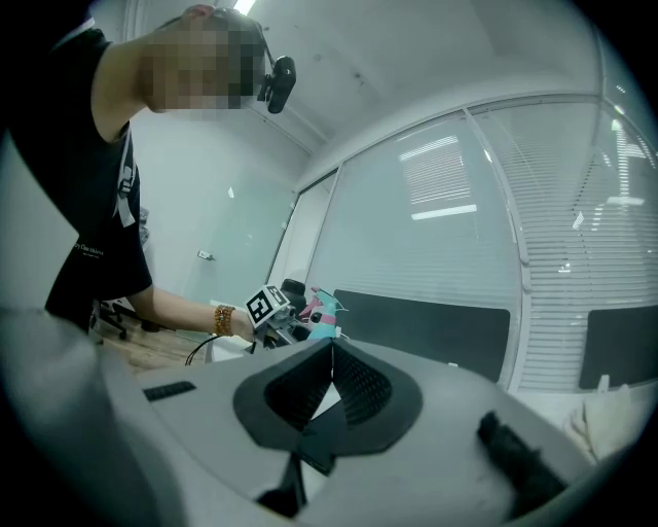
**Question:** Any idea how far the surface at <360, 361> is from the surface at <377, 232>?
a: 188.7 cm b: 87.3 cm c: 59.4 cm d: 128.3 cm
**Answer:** b

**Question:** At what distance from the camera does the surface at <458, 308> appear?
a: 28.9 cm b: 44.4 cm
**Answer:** b

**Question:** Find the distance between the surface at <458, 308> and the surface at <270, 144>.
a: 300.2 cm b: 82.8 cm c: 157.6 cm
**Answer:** a

